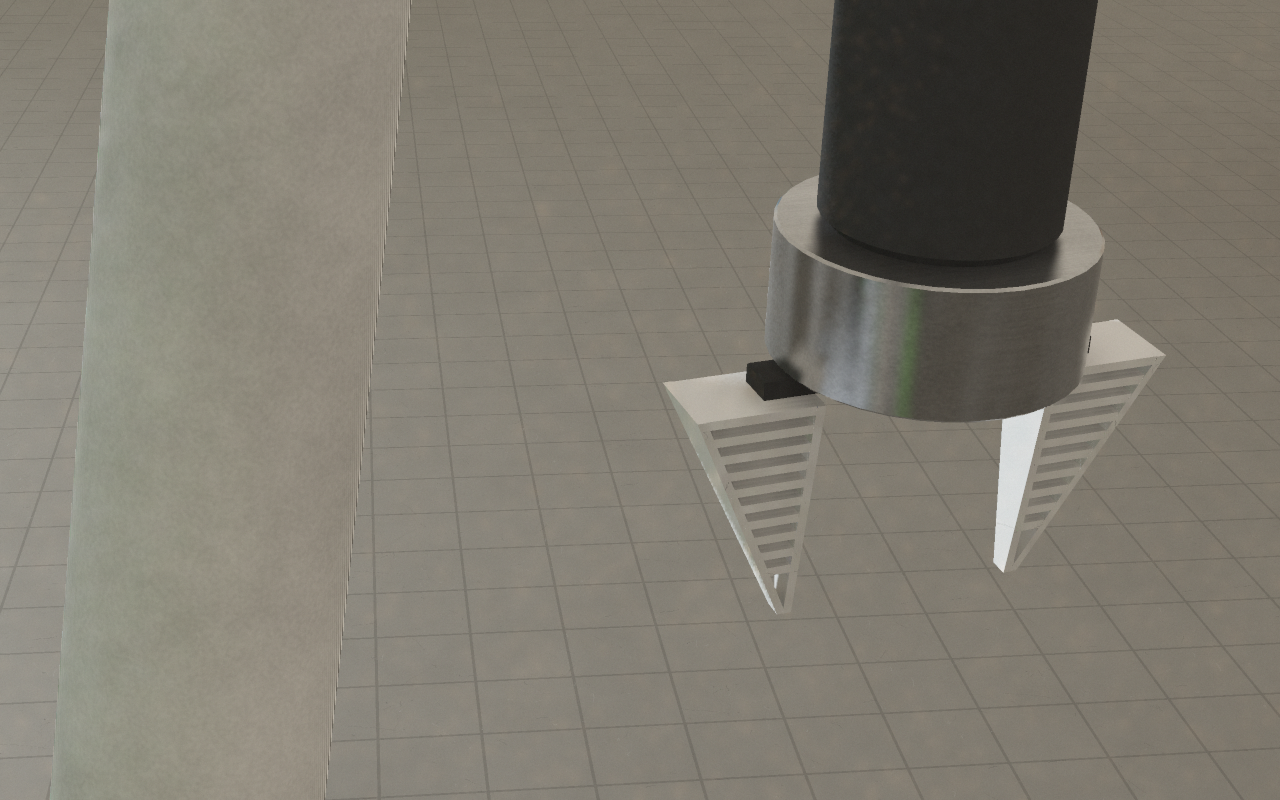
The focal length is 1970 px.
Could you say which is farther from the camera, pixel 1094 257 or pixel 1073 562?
pixel 1073 562

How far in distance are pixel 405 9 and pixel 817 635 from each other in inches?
27.48

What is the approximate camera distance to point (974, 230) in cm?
47.1

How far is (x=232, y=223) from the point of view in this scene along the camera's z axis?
0.289 meters

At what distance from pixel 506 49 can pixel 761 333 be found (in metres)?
0.918

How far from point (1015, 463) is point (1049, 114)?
121 millimetres

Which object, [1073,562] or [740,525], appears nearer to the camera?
[740,525]

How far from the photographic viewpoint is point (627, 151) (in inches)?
70.64

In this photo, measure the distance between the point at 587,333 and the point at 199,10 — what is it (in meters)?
1.070

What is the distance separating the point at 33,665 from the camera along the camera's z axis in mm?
921

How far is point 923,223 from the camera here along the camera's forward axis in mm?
471

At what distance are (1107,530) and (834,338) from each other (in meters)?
0.641

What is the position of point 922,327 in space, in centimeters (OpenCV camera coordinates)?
(6.8, -1.7, 47.2)

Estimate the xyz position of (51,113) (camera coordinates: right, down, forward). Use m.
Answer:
(-0.559, -0.272, 1.871)

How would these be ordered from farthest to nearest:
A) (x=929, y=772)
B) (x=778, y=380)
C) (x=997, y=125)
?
1. (x=929, y=772)
2. (x=778, y=380)
3. (x=997, y=125)

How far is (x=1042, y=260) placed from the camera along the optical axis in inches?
19.06

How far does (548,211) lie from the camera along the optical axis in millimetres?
1615

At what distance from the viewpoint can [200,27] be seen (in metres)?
0.283

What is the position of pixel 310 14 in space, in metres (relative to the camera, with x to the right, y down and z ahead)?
(-0.048, -0.056, 0.284)

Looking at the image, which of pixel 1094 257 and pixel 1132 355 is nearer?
pixel 1094 257

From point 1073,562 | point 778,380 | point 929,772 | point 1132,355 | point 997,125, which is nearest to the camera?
point 997,125

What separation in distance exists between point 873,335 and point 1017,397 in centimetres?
4.0

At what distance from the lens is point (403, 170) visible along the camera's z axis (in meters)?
1.718
